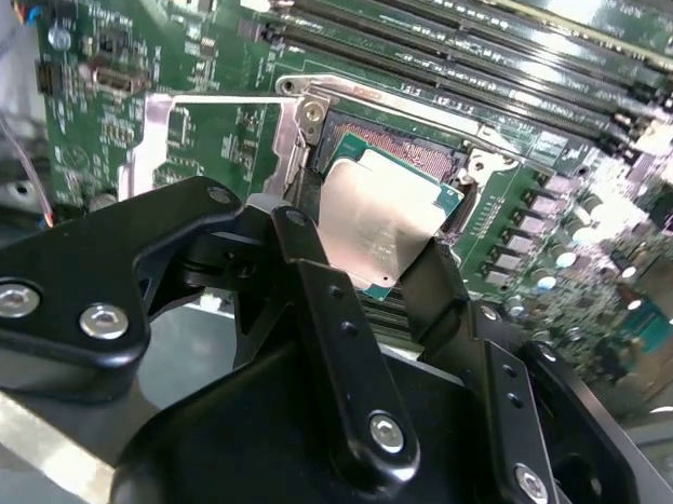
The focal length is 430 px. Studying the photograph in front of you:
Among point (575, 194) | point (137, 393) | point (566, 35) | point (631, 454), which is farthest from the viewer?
point (575, 194)

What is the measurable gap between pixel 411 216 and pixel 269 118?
0.240 ft

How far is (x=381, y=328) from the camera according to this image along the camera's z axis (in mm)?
232

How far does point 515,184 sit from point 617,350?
0.115 meters

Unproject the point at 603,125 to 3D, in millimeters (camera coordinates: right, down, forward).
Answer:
(103, -49, 163)

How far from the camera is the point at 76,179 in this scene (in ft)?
0.640

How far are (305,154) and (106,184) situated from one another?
0.096 metres

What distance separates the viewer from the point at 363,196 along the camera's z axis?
0.141 metres

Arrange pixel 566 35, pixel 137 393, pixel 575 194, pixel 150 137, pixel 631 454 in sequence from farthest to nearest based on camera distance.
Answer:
pixel 575 194
pixel 566 35
pixel 150 137
pixel 631 454
pixel 137 393

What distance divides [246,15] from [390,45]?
5.3 cm

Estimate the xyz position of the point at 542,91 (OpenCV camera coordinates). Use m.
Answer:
(0.077, -0.060, 0.159)

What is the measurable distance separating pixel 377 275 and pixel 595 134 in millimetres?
102

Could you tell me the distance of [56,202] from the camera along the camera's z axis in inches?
7.95

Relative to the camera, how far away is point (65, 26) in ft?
0.519

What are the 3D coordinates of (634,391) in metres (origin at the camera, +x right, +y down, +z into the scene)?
(0.152, 0.071, 0.216)

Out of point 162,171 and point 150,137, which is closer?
point 150,137

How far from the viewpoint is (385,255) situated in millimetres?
154

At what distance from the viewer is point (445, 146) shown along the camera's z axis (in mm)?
173

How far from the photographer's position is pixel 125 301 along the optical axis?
66 millimetres

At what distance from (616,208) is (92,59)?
0.222 m

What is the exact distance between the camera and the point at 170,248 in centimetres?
8.6

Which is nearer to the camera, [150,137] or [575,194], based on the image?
[150,137]

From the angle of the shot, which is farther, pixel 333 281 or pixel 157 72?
pixel 157 72
